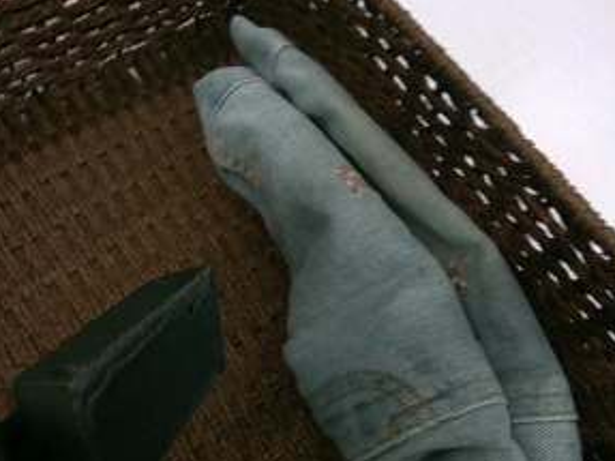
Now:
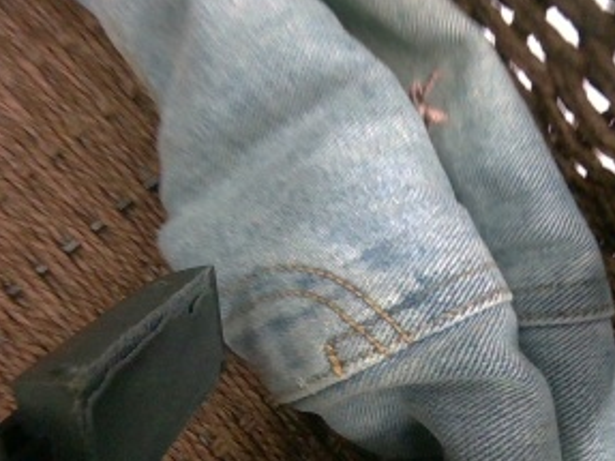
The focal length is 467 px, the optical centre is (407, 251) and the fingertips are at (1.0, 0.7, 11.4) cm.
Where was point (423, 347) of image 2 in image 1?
[447, 424]
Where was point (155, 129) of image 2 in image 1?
[287, 282]
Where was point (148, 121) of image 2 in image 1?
[277, 273]
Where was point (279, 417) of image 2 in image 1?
out of view
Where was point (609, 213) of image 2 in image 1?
[577, 352]
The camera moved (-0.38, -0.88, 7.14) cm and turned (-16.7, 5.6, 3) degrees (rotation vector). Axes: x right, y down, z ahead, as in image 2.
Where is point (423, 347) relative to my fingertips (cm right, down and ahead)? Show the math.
In image 1: (447, 424)
Lens distortion: small
Without the rotation = (447, 424) rotated by (16.7, -5.6, -3) degrees = (405, 279)
Disparity in y = 279 - 347 = -68 px
Pixels from centre = 279 - 251 = 28 px
Depth = (focal length · move down - pixels from centre · move ahead) / disparity = (467 · (-0.88) - 28 · 7.14) / (-68) = (-410.96 - 199.92) / (-68) = -610.88 / (-68) = 9.0 cm
Right of the camera = (x - centre x) · depth / focal length = (423 - 407) · 9.0 / 467 = 0.3 cm
Down from the camera = (y - centre y) · depth / focal length = (347 - 251) · 9.0 / 467 = 1.9 cm
Offset = (right, down, depth) - fingertips = (0.3, 1.9, 9.0) - (1.0, 0.7, 11.4) = (-0.7, 1.2, -2.4) cm
Between the fingers? maybe
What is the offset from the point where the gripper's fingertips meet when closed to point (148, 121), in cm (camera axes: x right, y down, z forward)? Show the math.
In image 1: (277, 273)
Lens distortion: small
Without the rotation = (277, 273) rotated by (16.7, -5.6, -3) degrees = (219, 142)
Disparity in x = 219 - 148 = 71 px
Pixels from centre = 219 - 407 = -188 px
Depth = (focal length · move right - pixels from centre · move ahead) / disparity = (467 · (-0.38) - (-188) · 7.14) / 71 = (-177.46 - (-1342.32)) / 71 = 1164.86 / 71 = 16.4 cm
Right of the camera = (x - centre x) · depth / focal length = (148 - 407) · 16.4 / 467 = -9.1 cm
Down from the camera = (y - centre y) · depth / focal length = (121 - 251) · 16.4 / 467 = -4.6 cm
Offset = (right, down, depth) - fingertips = (-9.1, -4.6, 16.4) - (1.0, 0.7, 11.4) = (-10.1, -5.3, 5.0) cm
Between the fingers? no
